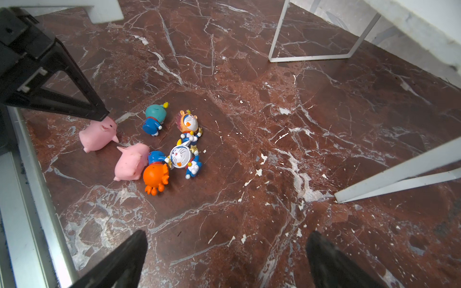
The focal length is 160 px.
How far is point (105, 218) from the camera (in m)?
0.189
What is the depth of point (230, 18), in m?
0.442
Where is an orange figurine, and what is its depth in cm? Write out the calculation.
Location: (156, 176)
Edges: (143, 179), (168, 179)
Size in the image = 168 − 143 = 25 px
Actual size ≈ 2.9 cm
Depth = focal length × actual size ÷ size in the image = 160 × 2.9 ÷ 25 = 18.6 cm
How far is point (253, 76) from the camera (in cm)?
33.0
